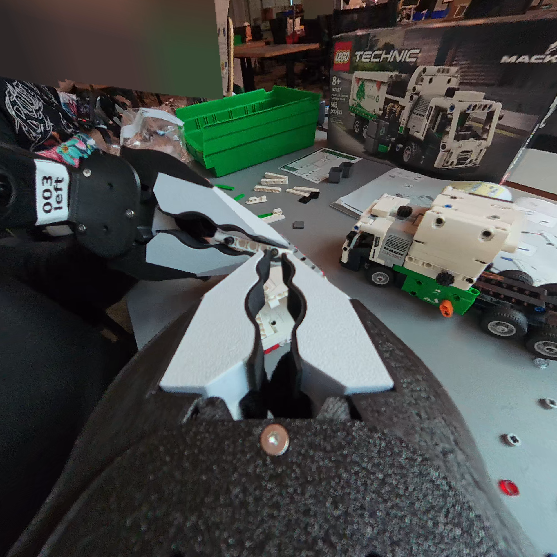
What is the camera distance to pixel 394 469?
0.148ft

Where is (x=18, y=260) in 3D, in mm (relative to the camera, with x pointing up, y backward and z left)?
(20, -263, 293)

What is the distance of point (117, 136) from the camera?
0.920m

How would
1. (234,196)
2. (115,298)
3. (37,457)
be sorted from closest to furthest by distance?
(37,457)
(115,298)
(234,196)

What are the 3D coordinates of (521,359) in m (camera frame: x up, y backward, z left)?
(-0.070, -0.202, -0.210)

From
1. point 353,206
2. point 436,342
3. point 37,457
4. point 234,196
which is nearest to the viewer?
point 37,457

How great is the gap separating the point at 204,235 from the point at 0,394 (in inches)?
6.92

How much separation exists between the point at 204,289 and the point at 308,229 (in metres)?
0.177

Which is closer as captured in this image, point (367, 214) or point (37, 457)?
point (37, 457)

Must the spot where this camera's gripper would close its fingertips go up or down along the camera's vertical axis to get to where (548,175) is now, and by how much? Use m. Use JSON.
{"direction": "up", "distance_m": 0.156}

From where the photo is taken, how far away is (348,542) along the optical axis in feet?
0.123

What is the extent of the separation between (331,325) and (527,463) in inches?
7.78

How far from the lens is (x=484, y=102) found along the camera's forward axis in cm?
32.4

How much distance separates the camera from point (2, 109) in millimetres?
703

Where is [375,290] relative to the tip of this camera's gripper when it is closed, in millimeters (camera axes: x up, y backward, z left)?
(-29, -115, -111)

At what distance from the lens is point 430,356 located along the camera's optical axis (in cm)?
21.1

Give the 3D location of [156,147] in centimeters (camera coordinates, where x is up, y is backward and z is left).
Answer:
(29.0, -51.7, 27.1)

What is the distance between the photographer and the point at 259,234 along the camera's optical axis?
0.155 m

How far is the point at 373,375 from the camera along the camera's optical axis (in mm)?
67

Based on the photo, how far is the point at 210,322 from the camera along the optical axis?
8.4cm

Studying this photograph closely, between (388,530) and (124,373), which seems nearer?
(388,530)

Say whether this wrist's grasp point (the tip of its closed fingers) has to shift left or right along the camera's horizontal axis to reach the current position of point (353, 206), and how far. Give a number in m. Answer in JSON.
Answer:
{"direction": "right", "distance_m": 0.120}

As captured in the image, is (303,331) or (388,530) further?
(303,331)

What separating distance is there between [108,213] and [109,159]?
0.119 ft

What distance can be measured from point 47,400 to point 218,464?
22.7cm

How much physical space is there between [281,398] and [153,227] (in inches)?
6.75

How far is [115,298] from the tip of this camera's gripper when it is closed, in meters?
0.267
